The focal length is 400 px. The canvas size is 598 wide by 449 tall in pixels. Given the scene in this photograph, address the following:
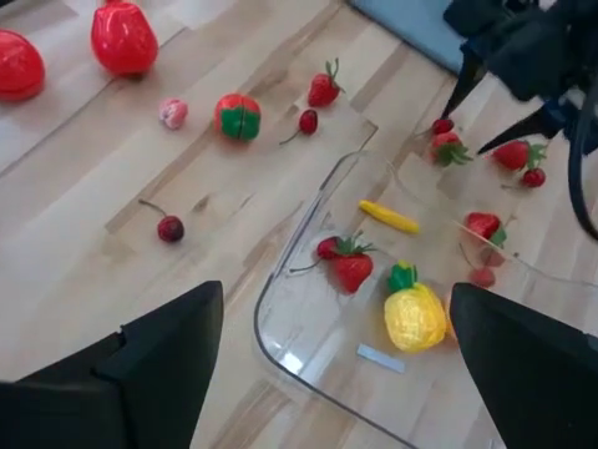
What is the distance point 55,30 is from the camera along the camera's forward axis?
1.305 feet

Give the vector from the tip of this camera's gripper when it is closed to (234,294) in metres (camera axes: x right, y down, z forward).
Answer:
(-0.065, 0.040, 0.233)

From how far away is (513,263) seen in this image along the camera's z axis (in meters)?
0.424

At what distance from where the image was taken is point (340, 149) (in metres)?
0.426

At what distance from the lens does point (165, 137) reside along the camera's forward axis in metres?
0.382

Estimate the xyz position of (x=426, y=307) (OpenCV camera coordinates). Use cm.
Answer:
(10.7, 7.0, 33.7)

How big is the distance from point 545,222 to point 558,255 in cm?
3.9

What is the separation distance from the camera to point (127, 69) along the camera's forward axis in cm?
37.4

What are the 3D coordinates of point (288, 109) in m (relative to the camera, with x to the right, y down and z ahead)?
(-0.011, -0.122, 0.430)

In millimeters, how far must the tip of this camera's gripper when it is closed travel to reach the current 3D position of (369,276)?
277

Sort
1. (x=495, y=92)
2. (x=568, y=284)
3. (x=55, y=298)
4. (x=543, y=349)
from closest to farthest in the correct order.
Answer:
(x=543, y=349)
(x=55, y=298)
(x=568, y=284)
(x=495, y=92)

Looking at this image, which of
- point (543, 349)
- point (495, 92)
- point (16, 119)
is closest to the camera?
point (543, 349)

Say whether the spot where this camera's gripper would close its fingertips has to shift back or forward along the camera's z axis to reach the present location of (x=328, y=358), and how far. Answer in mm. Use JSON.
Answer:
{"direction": "forward", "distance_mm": 231}

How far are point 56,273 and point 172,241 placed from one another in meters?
0.091

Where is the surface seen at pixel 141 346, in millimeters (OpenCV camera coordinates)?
(-27, 21, 69)

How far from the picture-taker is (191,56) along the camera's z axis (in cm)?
42.5

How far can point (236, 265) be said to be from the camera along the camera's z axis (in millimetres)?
353

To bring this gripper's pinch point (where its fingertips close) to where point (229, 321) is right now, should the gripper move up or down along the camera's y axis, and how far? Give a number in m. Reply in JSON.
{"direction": "down", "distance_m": 0.060}

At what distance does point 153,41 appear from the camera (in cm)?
38.1

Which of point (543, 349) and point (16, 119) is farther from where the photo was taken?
point (16, 119)

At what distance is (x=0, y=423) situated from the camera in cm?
3.8

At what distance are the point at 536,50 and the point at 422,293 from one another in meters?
0.209

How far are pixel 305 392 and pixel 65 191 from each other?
0.262 metres

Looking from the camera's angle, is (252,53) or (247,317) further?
(252,53)

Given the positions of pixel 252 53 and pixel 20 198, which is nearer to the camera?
pixel 20 198

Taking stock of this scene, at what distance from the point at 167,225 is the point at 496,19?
1.107 feet

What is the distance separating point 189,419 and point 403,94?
0.464 meters
